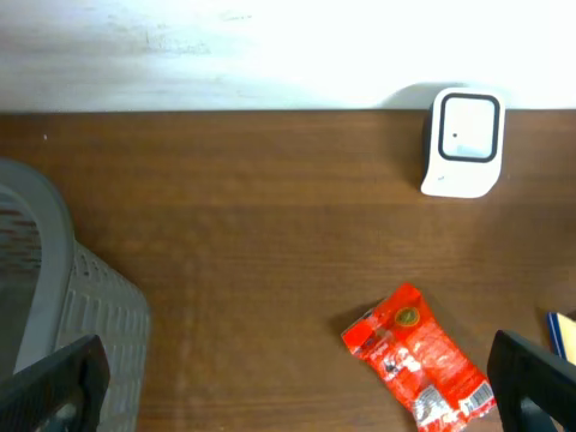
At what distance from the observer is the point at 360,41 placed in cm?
46.6

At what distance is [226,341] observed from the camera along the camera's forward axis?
0.490 meters

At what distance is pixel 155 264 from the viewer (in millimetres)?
527

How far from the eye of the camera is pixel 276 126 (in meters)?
0.589

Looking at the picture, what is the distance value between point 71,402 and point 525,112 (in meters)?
0.674

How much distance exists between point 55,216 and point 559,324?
0.529 meters

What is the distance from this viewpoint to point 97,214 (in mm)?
554

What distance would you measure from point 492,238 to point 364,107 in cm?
26.5

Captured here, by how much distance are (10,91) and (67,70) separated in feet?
0.391

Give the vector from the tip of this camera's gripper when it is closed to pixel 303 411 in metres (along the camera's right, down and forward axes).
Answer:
(0.016, 0.198, 0.365)

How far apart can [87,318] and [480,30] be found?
1.640 feet

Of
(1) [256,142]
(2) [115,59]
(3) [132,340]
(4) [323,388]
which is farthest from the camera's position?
(1) [256,142]

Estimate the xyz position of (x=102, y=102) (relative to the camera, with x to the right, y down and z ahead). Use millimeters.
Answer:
(-280, -171, 595)

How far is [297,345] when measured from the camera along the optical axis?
485mm

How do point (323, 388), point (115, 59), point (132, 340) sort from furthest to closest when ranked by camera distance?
point (115, 59) > point (323, 388) > point (132, 340)

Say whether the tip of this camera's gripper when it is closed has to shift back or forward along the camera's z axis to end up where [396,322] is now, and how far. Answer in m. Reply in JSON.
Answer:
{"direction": "forward", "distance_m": 0.361}

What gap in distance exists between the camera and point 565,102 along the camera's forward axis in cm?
56.5

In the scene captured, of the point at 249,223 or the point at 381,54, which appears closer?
the point at 381,54

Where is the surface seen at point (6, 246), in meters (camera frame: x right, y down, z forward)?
(-0.279, 0.030, 0.393)

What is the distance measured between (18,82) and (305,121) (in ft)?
1.336

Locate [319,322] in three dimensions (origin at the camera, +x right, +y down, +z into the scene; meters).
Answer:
(0.041, 0.135, 0.493)

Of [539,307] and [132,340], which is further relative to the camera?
[539,307]

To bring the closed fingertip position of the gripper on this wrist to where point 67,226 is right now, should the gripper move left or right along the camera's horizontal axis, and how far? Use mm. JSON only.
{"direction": "left", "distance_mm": 139}

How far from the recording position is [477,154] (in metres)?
0.486

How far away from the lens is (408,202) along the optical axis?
0.541 meters

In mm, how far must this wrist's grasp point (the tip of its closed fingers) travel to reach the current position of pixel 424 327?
401
